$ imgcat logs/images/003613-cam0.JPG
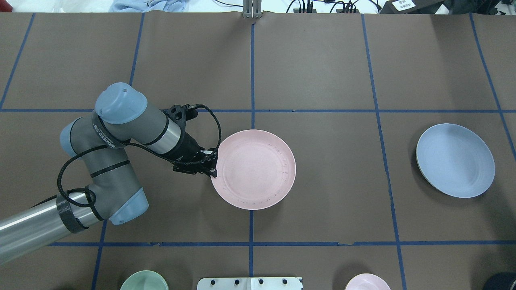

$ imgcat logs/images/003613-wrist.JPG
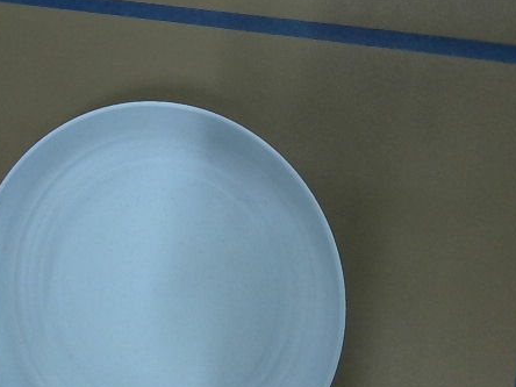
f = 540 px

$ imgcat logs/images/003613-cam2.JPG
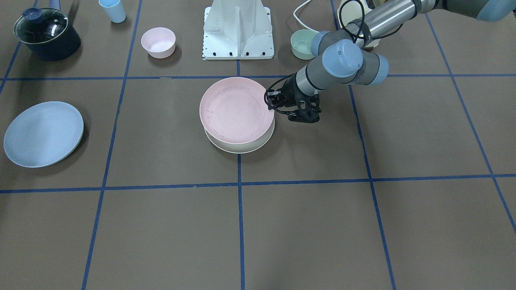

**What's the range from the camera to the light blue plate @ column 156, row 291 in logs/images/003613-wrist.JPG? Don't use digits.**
Thirty-three centimetres

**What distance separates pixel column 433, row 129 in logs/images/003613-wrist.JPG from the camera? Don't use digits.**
Thirty-one centimetres

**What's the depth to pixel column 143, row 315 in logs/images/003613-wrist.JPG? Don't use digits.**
Thirty-three centimetres

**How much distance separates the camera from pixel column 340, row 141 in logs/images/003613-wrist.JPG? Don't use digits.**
Thirty-two centimetres

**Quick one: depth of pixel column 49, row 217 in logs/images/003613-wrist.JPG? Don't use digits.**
Thirty-three centimetres

